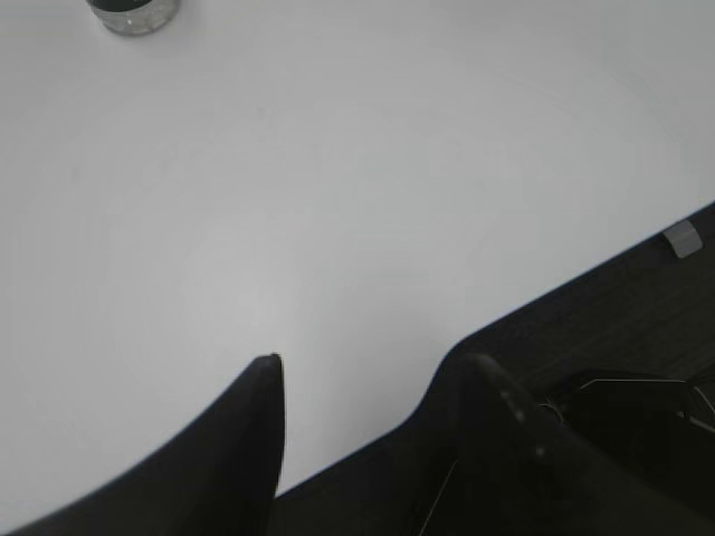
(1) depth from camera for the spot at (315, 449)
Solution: 29.8 centimetres from the camera.
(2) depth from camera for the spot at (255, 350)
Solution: 31.6 centimetres from the camera.
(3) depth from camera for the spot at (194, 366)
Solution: 31.3 centimetres from the camera.
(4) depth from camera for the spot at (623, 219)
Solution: 34.0 centimetres from the camera.
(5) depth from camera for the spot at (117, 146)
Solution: 36.2 centimetres from the camera.
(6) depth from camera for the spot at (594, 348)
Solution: 110.0 centimetres from the camera.
